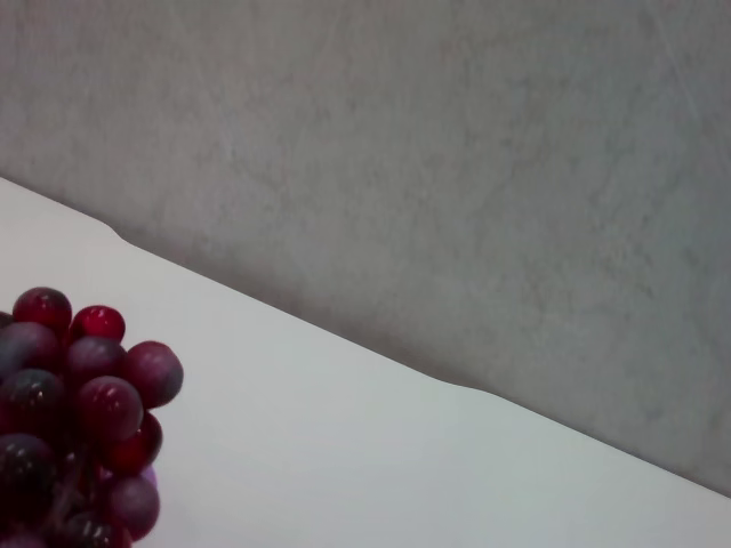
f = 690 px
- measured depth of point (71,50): 27 in
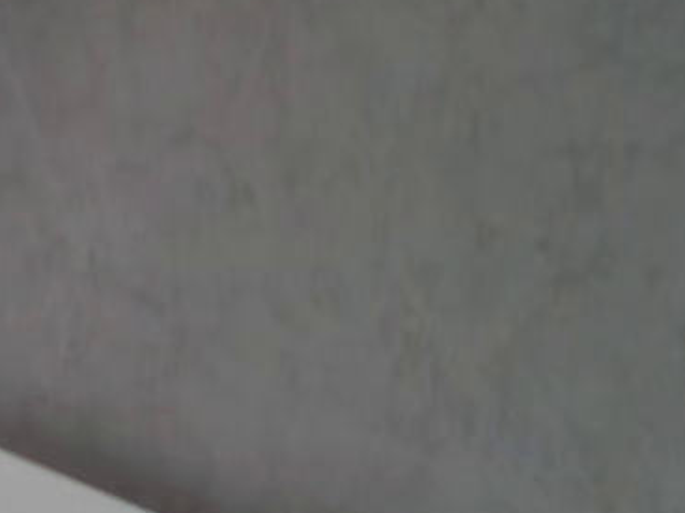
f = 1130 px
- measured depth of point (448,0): 22 in
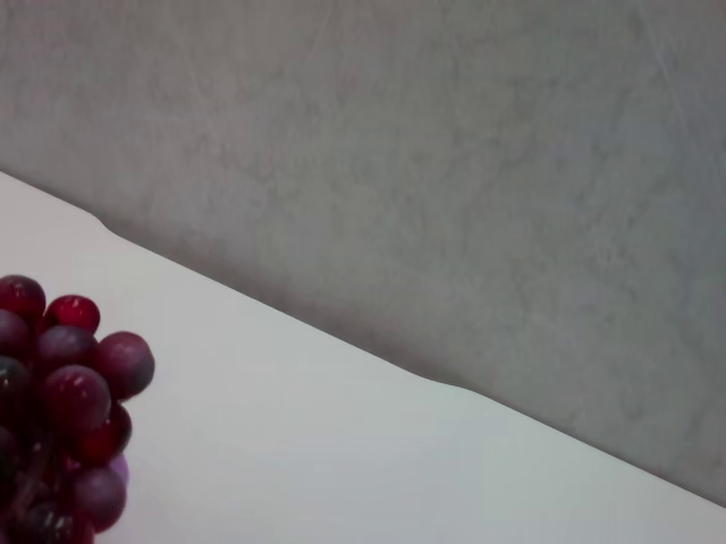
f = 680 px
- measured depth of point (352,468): 16 in
